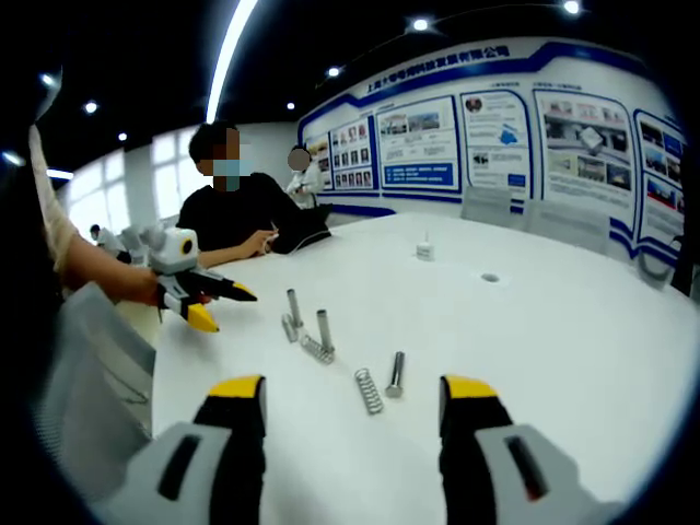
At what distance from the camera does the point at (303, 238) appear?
The point at (303, 238) sits about 715 millimetres away.
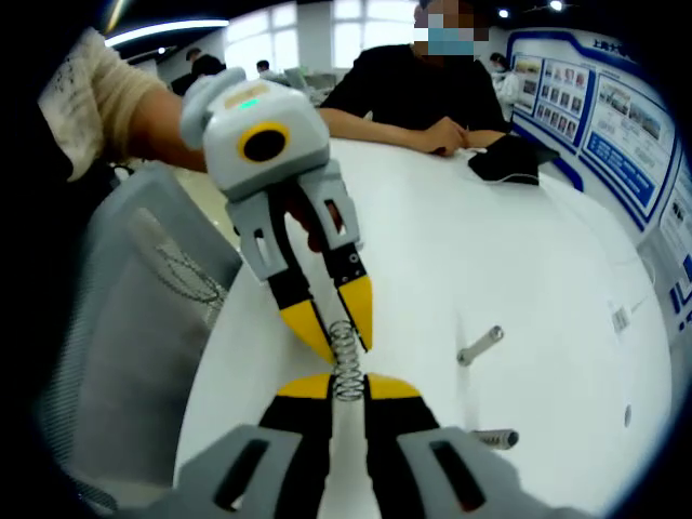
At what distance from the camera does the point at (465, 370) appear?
The point at (465, 370) sits about 169 millimetres away.
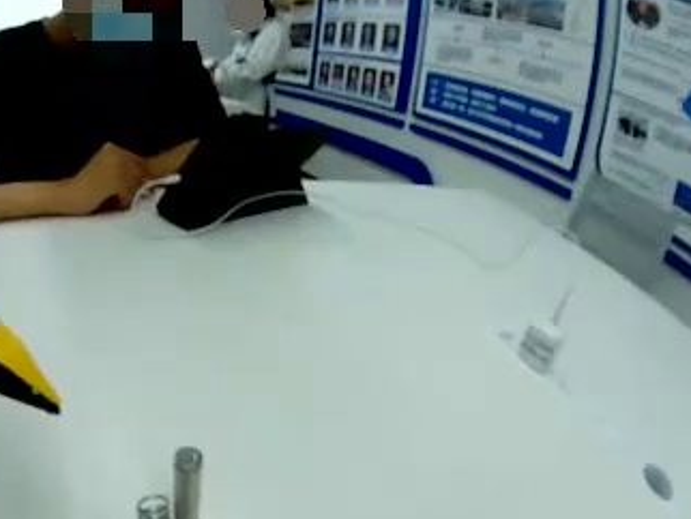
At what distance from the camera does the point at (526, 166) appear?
The point at (526, 166) sits about 2193 millimetres away.
